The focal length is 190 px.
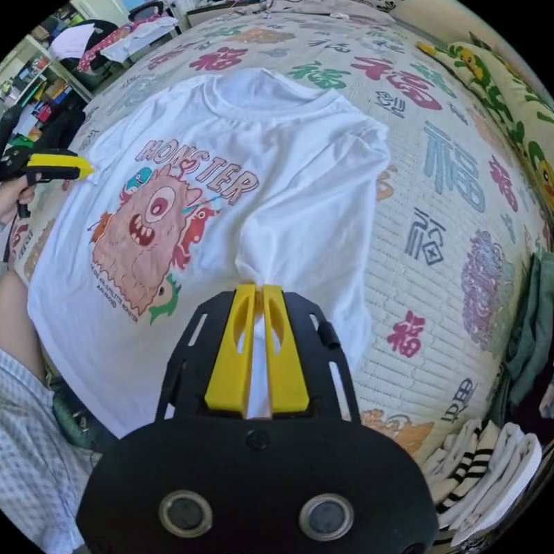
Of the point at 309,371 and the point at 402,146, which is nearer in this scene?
the point at 309,371

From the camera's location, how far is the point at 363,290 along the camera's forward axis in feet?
0.531

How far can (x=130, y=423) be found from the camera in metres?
0.150

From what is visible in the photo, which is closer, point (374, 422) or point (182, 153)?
point (374, 422)

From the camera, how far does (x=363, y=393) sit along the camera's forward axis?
5.92 inches

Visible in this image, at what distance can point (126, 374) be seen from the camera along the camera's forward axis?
157 millimetres

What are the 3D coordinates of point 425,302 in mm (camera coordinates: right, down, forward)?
(145, 22, 158)

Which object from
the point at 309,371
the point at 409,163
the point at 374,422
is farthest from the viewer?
the point at 409,163

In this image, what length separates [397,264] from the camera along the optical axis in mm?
164

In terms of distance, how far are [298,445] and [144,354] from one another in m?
0.189

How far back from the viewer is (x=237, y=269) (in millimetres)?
164

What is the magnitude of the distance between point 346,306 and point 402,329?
0.063 m

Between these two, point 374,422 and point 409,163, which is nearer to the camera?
point 374,422

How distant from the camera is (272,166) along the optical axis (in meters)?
0.177

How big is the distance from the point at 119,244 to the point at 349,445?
26.1 centimetres

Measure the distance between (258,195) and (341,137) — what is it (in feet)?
0.396

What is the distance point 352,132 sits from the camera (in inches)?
7.10

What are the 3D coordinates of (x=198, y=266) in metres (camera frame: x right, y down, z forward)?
(-0.072, -0.011, 0.170)

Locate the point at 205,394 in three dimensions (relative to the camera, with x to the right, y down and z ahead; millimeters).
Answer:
(-24, 40, 56)

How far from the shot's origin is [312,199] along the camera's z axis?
0.170 meters

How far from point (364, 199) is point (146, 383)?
0.288 m

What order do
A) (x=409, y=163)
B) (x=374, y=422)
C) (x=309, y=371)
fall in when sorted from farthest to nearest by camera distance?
(x=409, y=163) > (x=374, y=422) > (x=309, y=371)

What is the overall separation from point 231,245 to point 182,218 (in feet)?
0.201
